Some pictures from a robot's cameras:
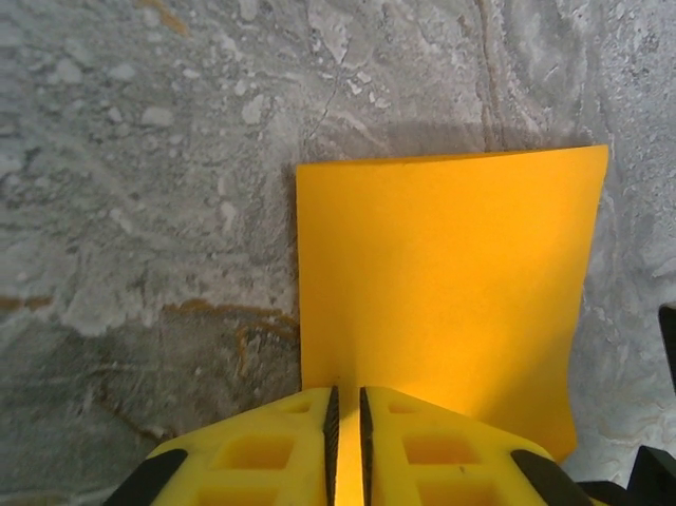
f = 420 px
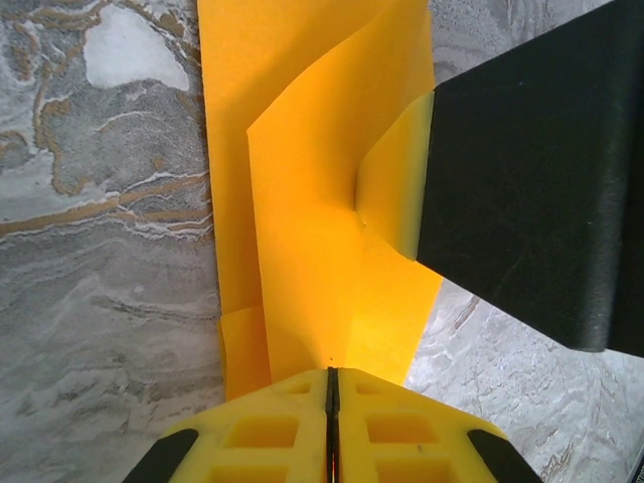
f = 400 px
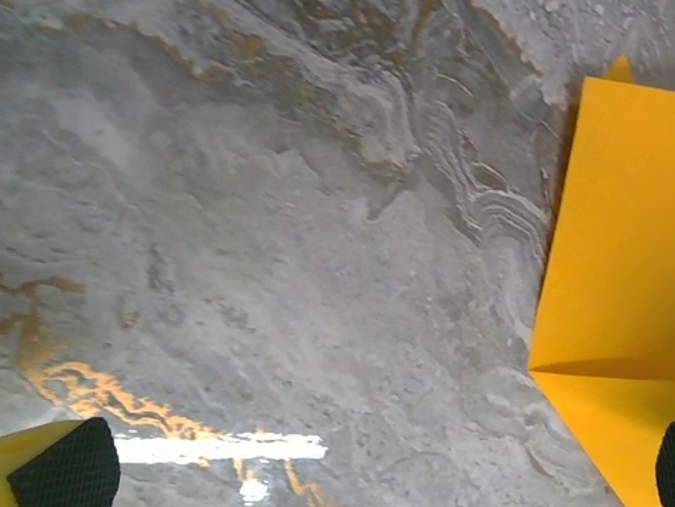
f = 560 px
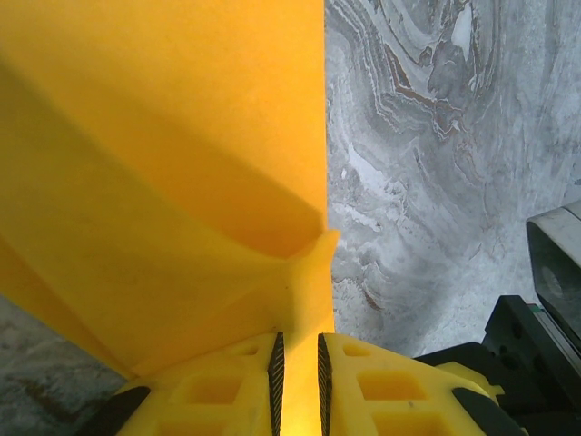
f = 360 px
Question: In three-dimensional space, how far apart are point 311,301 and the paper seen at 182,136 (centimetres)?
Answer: 6 centimeters

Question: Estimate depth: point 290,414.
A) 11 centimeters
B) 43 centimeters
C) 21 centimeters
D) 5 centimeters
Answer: A

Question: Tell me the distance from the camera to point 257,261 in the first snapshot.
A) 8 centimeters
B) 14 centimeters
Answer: A

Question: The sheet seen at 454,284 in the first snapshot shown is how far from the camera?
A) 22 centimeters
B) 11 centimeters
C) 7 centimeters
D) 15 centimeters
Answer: B

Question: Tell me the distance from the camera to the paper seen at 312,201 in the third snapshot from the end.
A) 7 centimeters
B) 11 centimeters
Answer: B

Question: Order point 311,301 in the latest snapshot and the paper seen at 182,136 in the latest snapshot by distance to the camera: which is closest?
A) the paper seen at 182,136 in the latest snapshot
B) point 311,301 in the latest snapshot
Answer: A

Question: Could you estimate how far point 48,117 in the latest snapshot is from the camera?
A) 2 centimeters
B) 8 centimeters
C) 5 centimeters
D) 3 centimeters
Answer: C

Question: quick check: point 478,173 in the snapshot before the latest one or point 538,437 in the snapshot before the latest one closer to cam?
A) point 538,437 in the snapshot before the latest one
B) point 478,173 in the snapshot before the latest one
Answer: B

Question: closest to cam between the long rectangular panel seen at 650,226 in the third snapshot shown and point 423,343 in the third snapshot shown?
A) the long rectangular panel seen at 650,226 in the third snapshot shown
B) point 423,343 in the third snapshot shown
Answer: B

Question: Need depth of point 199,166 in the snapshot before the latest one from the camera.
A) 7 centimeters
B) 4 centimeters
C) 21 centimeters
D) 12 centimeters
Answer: D

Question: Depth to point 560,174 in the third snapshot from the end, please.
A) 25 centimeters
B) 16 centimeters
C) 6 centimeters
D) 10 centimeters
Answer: C

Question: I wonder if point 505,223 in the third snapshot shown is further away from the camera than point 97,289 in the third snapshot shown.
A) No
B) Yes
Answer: B

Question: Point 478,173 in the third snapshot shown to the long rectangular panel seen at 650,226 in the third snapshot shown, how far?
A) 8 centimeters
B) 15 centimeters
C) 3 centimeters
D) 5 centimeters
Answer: A

